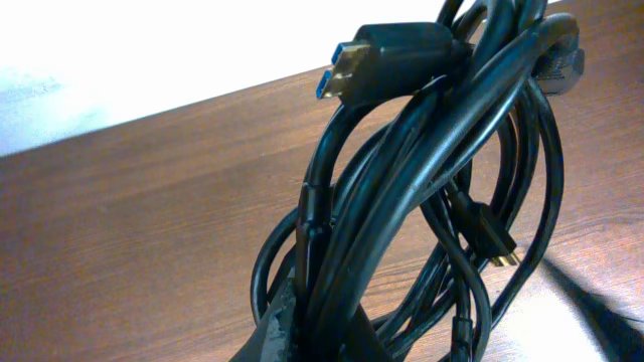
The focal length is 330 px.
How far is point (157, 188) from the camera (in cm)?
56.9
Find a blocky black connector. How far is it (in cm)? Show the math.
Position in the image: (396, 54)
Edges: (388, 24), (396, 96)
Apparent span = sqrt((396 - 388)^2 + (96 - 24)^2) = 72 px
Real span ≈ 1.6 cm
Depth = focal length * real span / apparent span = 330 * 1.6 / 72 = 7.3 cm
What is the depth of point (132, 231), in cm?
54.6
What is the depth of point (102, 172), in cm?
58.8
